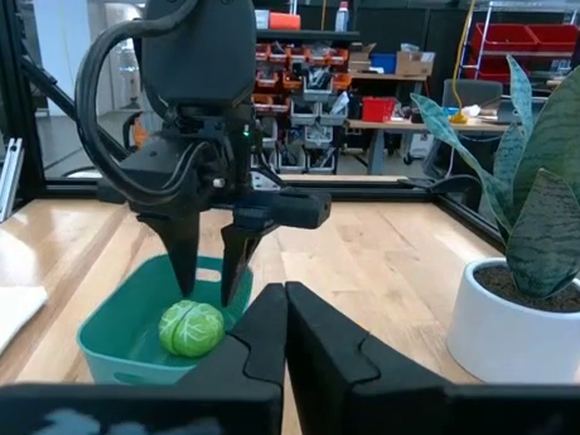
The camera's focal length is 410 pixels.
Query: If the gripper visits the spiky green potted plant and then comes home, is the homeward part of the trip rightward as seen from the wrist camera?
Result: no
Query: Answer false or true: in the wrist camera view, the gripper is to the right of the spiky green potted plant.
Result: false
